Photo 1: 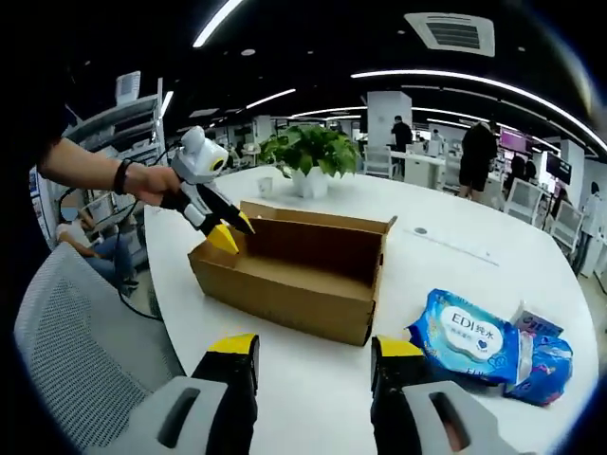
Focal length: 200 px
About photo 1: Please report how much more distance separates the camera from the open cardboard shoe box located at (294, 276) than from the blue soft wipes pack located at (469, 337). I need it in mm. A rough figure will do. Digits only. 186
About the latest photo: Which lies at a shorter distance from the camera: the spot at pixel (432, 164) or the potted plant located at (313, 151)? potted plant located at (313, 151)
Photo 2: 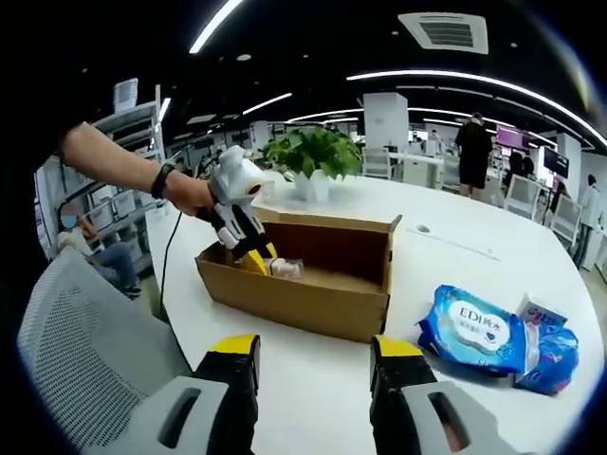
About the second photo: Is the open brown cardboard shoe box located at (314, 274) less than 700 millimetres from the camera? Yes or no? yes
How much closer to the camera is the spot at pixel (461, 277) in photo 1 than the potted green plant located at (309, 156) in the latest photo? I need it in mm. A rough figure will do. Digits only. 324
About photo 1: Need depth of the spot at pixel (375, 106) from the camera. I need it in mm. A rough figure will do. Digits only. 4451
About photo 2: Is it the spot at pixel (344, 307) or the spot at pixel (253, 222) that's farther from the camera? spot at pixel (253, 222)
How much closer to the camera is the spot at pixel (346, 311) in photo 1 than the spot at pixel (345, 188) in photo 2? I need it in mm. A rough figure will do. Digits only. 732
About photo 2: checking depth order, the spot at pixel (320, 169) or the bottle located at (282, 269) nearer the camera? bottle located at (282, 269)
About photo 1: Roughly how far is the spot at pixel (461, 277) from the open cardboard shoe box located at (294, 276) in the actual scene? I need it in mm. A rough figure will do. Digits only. 338
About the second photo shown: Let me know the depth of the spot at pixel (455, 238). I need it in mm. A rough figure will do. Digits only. 454
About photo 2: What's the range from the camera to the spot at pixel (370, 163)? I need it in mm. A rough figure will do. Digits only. 3128
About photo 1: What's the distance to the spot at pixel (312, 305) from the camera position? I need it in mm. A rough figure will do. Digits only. 220
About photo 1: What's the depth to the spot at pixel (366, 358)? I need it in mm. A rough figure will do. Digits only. 215
